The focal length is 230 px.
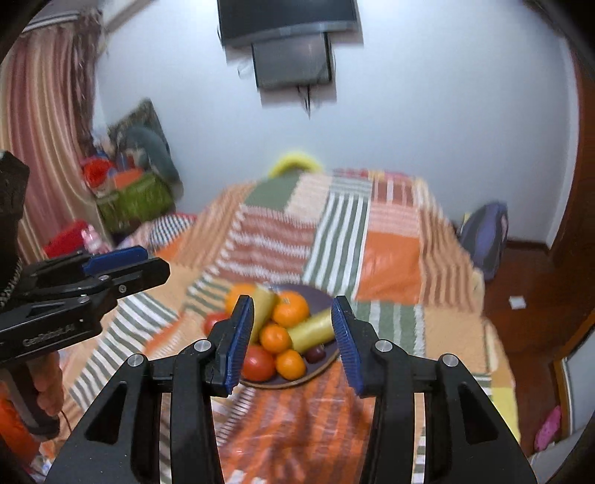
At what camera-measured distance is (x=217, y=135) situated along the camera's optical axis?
1256mm

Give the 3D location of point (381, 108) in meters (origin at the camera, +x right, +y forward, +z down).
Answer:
(0.467, 0.962, -0.713)

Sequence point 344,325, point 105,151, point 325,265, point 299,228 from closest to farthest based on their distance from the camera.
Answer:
point 344,325 → point 325,265 → point 299,228 → point 105,151

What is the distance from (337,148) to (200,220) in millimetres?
907

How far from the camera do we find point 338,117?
1055 mm

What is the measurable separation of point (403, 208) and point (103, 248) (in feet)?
3.705

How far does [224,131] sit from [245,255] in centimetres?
108.9

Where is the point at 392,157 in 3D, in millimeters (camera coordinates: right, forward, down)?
(556, 1105, -487)

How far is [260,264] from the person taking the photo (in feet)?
1.505

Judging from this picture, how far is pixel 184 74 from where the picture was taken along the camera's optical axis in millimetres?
1027

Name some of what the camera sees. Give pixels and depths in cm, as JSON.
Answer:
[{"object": "plate", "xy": [321, 298], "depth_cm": 35.7}, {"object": "bag", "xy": [487, 231], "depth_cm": 91.5}, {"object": "oranges", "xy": [290, 313], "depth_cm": 30.7}, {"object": "tomato", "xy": [257, 363], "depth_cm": 24.5}, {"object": "dark fruit", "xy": [315, 354], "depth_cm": 26.8}]

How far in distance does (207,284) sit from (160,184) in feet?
4.411

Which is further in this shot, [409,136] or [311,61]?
[409,136]

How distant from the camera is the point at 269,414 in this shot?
0.216 m

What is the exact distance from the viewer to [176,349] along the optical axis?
314mm

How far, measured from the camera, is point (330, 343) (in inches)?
11.21

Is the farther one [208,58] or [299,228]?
[208,58]

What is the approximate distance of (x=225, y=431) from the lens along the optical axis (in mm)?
197
